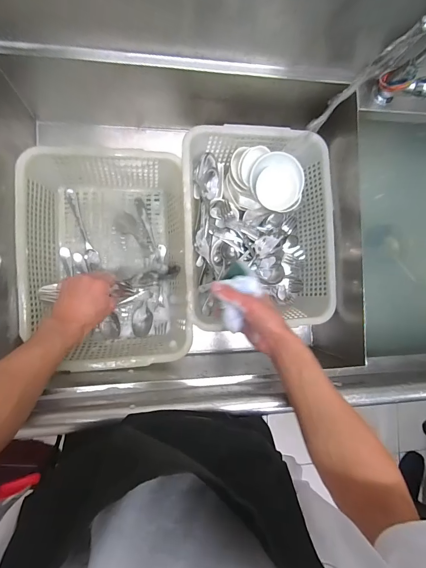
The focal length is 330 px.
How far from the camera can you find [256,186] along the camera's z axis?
0.678m

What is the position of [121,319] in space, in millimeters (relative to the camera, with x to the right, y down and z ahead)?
(-194, 76, 703)

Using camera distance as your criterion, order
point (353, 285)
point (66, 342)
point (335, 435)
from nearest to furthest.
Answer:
point (335, 435) → point (66, 342) → point (353, 285)

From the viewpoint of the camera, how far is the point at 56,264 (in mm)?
682

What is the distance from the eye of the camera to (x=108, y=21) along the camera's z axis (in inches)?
31.88

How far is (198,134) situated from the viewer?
2.119 feet

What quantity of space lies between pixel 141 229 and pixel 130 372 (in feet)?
0.989

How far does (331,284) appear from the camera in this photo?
0.681 metres

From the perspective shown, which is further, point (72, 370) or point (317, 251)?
point (317, 251)

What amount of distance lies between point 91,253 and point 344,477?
58.8cm

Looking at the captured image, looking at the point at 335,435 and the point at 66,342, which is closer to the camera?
the point at 335,435

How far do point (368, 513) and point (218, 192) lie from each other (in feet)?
1.902

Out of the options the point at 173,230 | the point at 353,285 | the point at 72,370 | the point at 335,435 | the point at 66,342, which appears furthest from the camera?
the point at 173,230

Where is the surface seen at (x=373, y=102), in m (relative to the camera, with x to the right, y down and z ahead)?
(0.298, -0.336, 0.614)

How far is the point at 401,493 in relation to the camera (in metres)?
0.353

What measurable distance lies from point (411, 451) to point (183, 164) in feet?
5.436

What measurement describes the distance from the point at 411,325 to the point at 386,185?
1.323ft

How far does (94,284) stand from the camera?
502 millimetres

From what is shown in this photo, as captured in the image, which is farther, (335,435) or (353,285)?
(353,285)

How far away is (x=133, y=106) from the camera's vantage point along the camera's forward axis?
0.711 meters

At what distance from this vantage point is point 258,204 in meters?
0.688

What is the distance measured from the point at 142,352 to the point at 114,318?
0.106m

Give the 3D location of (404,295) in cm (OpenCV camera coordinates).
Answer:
(47.7, 2.8, 82.5)
